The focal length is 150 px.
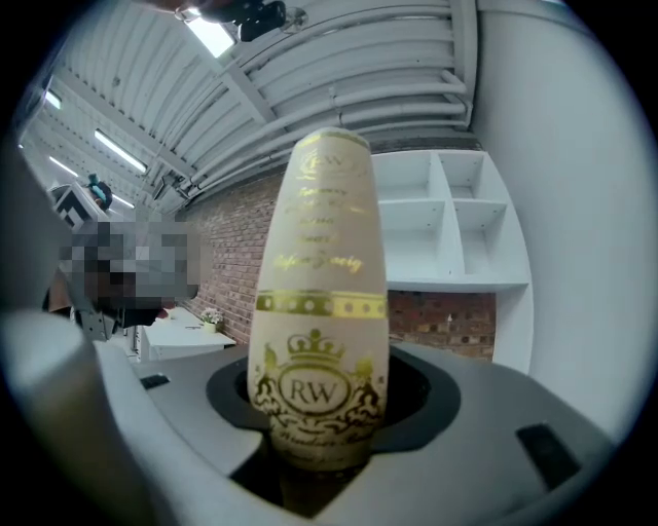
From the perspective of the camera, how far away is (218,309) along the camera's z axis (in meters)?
1.234

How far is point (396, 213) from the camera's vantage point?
642mm

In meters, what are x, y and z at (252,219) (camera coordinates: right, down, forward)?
(-0.765, -0.413, 1.408)

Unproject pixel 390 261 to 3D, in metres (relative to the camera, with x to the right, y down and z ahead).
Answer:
(0.302, 0.001, 0.750)

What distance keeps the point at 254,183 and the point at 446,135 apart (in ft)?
6.722

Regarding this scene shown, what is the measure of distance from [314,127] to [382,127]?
0.577 metres

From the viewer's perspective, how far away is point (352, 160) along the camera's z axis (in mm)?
67

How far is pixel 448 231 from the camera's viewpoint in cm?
50.3

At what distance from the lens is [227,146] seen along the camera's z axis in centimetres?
163.9

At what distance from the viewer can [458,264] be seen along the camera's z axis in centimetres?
44.0

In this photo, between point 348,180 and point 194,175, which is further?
point 194,175

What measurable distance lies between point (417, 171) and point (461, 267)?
23.03 inches

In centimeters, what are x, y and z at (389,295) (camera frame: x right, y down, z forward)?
(31.2, 18.1, 77.9)

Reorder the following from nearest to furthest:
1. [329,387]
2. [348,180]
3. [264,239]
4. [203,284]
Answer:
[329,387] < [348,180] < [264,239] < [203,284]

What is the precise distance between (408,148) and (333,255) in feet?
4.856

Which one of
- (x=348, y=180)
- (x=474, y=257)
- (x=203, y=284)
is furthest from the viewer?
(x=203, y=284)

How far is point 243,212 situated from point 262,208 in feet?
1.031

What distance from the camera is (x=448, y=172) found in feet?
2.121

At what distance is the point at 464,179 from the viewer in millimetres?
648

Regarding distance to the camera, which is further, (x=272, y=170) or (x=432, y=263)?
(x=272, y=170)

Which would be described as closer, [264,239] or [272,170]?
[264,239]

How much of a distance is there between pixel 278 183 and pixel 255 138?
1.694ft

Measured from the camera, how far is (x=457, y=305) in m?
0.640
